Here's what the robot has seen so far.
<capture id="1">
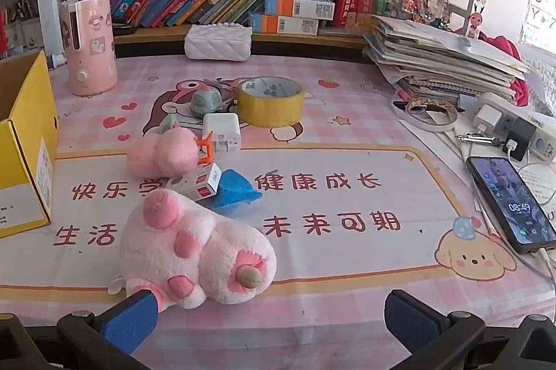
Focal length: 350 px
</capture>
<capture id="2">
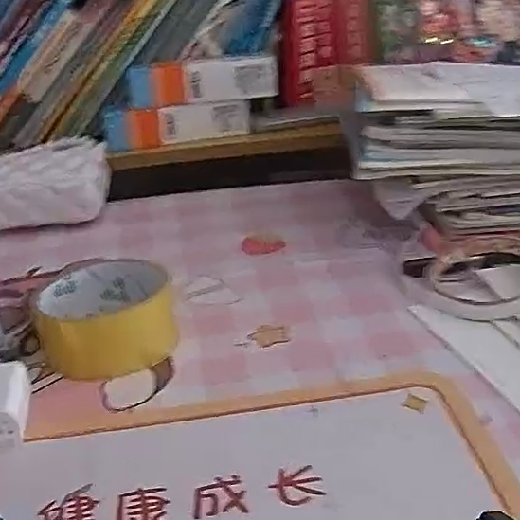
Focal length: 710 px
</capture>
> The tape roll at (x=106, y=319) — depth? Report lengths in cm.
40.7
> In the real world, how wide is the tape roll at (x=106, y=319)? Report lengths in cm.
8.5
